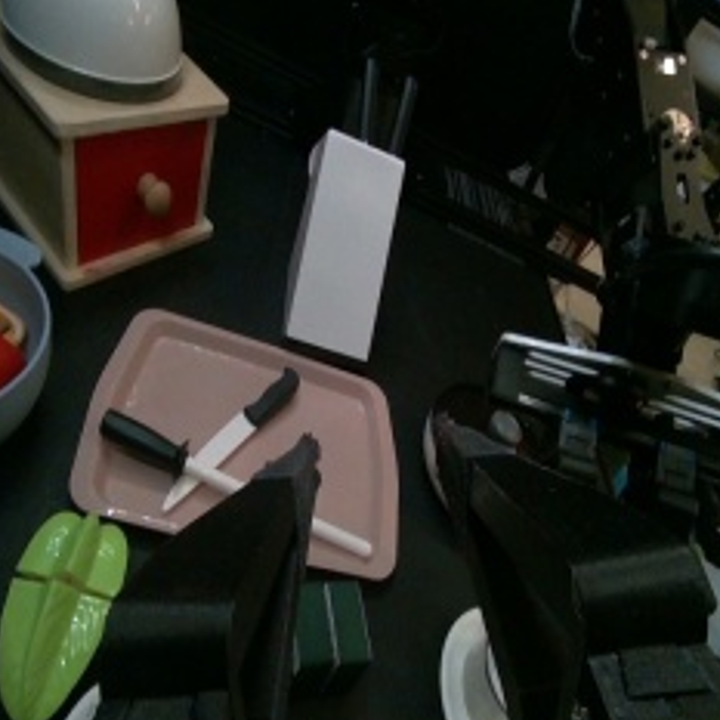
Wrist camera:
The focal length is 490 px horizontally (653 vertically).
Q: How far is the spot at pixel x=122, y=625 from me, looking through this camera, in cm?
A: 7.0 centimetres or so.
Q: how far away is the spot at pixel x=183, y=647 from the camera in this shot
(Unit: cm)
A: Around 6.9 centimetres.
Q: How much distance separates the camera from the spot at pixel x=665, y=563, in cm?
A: Looks like 7.1 centimetres.
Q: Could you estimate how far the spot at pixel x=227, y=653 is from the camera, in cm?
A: 6.8 centimetres.
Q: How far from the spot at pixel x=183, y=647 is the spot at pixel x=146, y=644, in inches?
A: The distance is about 0.2 inches.
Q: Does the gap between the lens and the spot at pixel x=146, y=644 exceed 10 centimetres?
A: no
